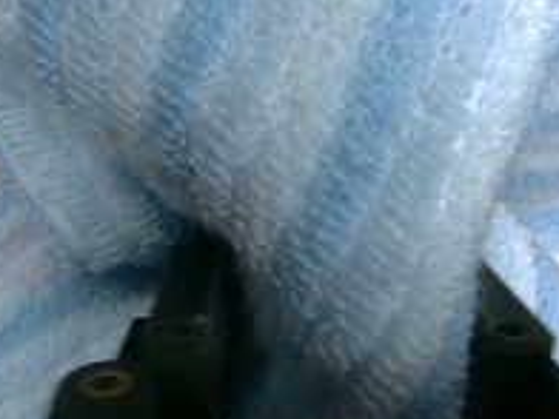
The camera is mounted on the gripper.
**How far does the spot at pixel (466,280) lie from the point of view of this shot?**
7.1 centimetres.

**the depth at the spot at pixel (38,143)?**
8.9 centimetres.

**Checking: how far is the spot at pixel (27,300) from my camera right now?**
9.9 centimetres.

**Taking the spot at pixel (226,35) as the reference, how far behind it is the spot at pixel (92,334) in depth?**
2.0 centimetres.

